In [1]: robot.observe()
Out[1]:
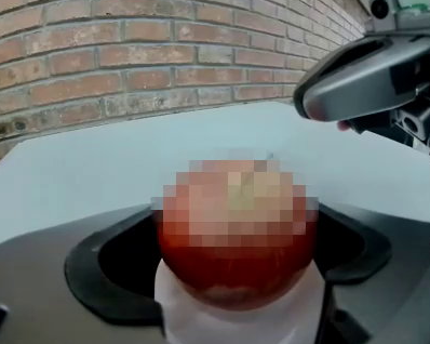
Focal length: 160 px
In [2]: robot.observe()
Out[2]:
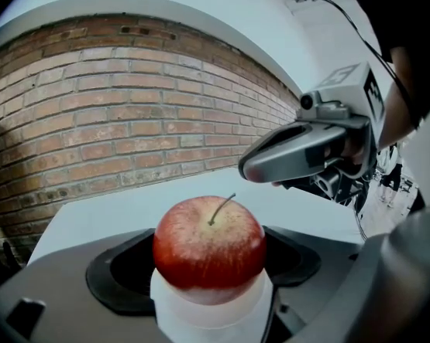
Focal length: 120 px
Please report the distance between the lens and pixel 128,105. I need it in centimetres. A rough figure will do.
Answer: approx. 32 centimetres
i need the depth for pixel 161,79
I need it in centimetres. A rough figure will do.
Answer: approx. 35 centimetres
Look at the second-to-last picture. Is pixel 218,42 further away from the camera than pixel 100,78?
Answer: yes
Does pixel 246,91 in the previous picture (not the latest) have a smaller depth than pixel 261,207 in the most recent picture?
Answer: no
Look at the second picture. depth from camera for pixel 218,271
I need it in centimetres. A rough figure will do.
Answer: approx. 6 centimetres
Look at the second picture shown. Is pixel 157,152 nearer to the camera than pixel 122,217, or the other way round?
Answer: pixel 122,217
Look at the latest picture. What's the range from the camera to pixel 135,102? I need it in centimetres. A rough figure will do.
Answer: approx. 32 centimetres
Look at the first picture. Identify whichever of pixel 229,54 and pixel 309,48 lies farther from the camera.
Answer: pixel 309,48
